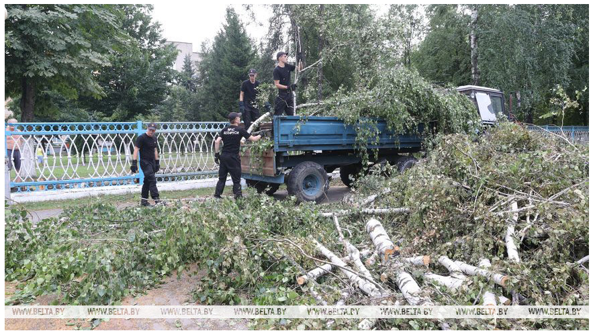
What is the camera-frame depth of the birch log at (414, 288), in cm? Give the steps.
Opposite edges: (399, 271), (424, 305)
Real span across the line of sight ≈ 33.3 cm
Span in the image = sqrt((424 - 399)^2 + (305 - 271)^2) = 42 px
Focal length ≈ 410 px
Depth = focal length * real span / span in the image = 410 * 33.3 / 42 = 325.1 cm
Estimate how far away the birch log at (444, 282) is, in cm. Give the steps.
Opposite edges: (424, 275), (462, 286)
Real span across the line of sight ≈ 32.7 cm
Span in the image = sqrt((462 - 424)^2 + (286 - 275)^2) = 40 px
Depth = focal length * real span / span in the image = 410 * 32.7 / 40 = 335.2 cm
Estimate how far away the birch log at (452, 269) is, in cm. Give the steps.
Opposite edges: (441, 256), (463, 280)
Real span across the line of sight ≈ 28.9 cm
Span in the image = sqrt((463 - 441)^2 + (280 - 256)^2) = 33 px
Depth = focal length * real span / span in the image = 410 * 28.9 / 33 = 359.1 cm
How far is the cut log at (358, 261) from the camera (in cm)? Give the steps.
Opposite edges: (348, 241), (368, 279)
Real span across the line of sight ≈ 39.9 cm
Span in the image = sqrt((368 - 348)^2 + (279 - 241)^2) = 43 px
Depth = focal length * real span / span in the image = 410 * 39.9 / 43 = 380.4 cm
